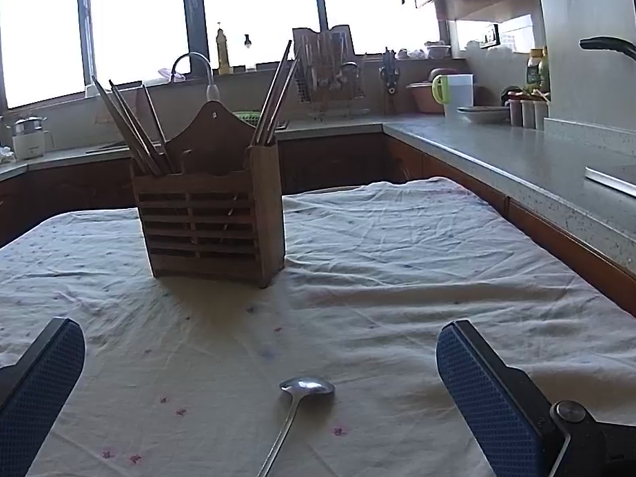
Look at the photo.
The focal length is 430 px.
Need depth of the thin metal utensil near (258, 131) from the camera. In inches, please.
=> Estimated at 15.5 inches.
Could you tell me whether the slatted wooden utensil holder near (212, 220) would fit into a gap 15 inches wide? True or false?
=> true
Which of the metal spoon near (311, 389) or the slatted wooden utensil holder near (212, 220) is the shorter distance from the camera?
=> It's the metal spoon.
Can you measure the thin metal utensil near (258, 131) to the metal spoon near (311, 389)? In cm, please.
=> Close to 24.0 centimeters.
